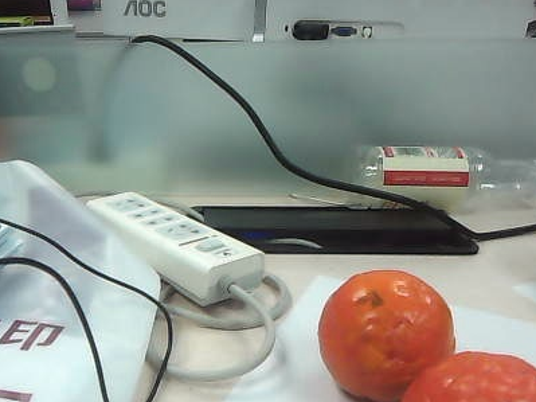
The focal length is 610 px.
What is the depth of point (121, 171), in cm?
69.5
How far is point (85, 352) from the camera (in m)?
0.372
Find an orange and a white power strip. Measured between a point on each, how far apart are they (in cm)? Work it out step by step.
Orange: at (384, 328), depth ≈ 33.7 cm
White power strip: at (199, 260), depth ≈ 45.1 cm
Offset across the image ≈ 10.5 cm
Depth offset = 45.1 - 33.7 = 11.4 cm
Total distance = sqrt(offset across the image^2 + depth offset^2) = sqrt(10.5^2 + 11.4^2) = 15.5 cm
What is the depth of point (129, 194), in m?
0.599
